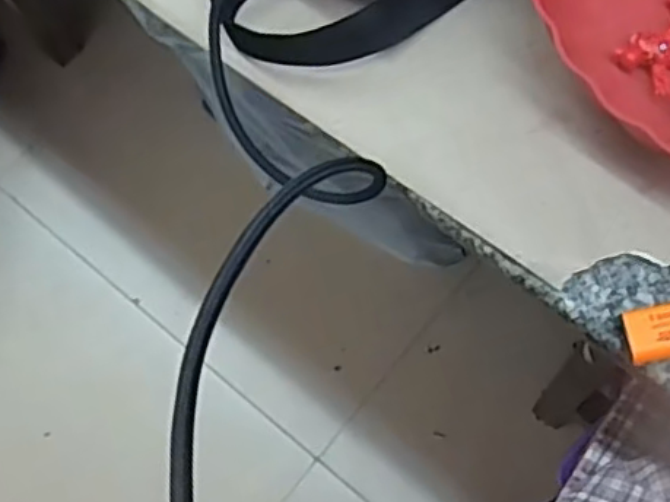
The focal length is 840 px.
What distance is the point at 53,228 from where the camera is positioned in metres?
1.235

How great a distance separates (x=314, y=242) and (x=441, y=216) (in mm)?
758

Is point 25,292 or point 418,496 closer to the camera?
point 418,496

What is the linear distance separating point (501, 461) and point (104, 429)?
0.510 m

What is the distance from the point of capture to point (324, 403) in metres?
1.146

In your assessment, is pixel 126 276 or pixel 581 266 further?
pixel 126 276

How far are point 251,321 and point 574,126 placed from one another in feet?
2.734

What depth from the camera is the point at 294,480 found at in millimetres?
1098

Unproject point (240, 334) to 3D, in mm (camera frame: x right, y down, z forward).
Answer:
(-124, 114, 1201)

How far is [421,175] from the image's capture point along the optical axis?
0.410 meters

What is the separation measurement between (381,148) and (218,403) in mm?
756

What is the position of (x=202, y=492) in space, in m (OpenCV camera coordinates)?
(-0.157, 0.297, 1.095)

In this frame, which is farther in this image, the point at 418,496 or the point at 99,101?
the point at 99,101

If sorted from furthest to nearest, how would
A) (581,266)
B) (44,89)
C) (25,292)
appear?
(44,89)
(25,292)
(581,266)

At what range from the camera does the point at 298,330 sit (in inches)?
46.39

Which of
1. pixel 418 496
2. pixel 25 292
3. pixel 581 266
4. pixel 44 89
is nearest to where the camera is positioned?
pixel 581 266

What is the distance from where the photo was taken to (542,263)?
0.387 metres

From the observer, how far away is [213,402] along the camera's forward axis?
1116 mm

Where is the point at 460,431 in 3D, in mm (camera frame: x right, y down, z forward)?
(168, 236, 1106)

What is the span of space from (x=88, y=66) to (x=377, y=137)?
1043 millimetres

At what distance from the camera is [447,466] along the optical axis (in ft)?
3.631

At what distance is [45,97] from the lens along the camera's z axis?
135.2 cm

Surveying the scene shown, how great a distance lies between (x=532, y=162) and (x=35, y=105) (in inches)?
43.39
